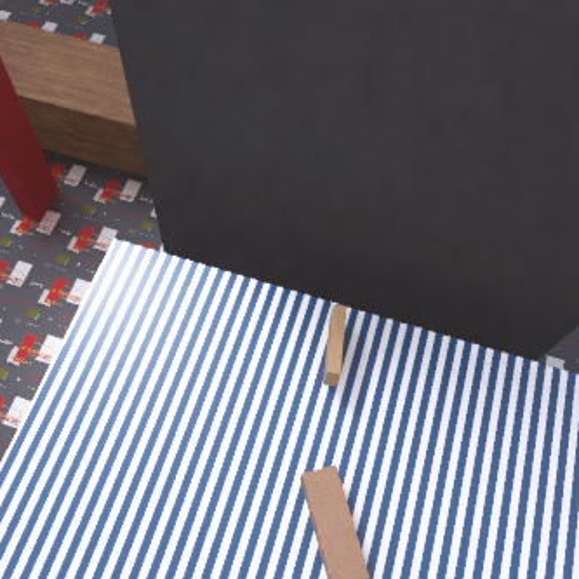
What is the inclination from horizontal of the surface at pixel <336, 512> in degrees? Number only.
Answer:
0
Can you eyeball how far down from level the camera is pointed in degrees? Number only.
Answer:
61
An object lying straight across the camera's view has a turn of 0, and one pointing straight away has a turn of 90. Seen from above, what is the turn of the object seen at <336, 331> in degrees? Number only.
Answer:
83
